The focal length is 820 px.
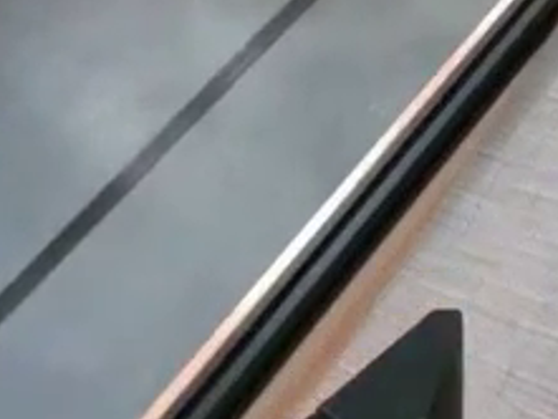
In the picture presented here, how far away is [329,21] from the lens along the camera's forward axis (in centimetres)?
202.0

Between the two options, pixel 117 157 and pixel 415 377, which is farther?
pixel 117 157

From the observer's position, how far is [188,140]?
196.1cm

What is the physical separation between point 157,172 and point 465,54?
154.8 cm

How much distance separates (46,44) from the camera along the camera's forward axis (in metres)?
2.473

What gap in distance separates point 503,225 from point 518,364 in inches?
2.85

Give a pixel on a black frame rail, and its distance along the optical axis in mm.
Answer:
(425, 132), 410 mm

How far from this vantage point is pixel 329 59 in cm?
193.0

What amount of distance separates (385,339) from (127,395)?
4.203ft

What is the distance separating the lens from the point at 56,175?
2079 mm

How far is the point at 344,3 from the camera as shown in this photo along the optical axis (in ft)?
6.680

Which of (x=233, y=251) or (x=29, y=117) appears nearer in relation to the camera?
(x=233, y=251)

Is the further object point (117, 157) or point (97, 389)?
point (117, 157)

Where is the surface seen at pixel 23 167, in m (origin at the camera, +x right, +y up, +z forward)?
(-0.586, 0.099, 2.154)

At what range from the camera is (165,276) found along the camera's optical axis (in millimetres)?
1726

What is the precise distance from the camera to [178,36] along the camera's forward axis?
2.247m

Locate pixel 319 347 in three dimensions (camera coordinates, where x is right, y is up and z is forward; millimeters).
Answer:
(19, -62, 376)

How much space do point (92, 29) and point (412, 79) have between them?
104.4cm
